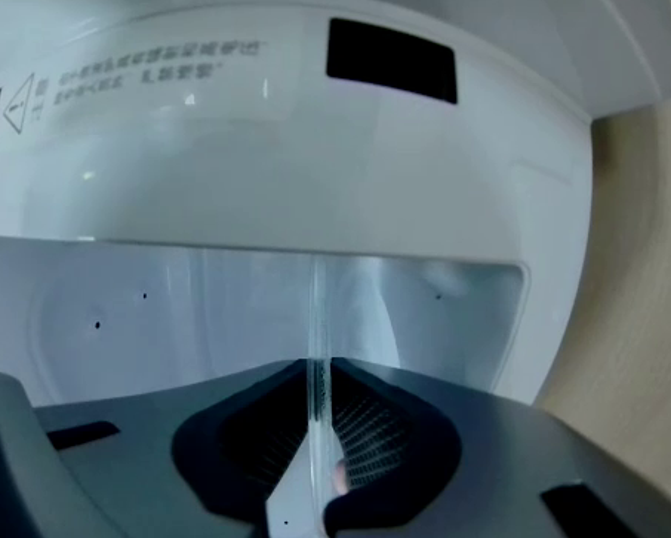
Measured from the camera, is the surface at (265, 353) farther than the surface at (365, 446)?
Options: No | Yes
Yes
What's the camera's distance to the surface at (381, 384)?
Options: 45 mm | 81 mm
81 mm
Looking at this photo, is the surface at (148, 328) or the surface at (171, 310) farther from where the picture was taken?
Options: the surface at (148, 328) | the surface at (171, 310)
the surface at (171, 310)
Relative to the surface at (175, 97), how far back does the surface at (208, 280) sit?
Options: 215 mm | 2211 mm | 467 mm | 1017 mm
215 mm
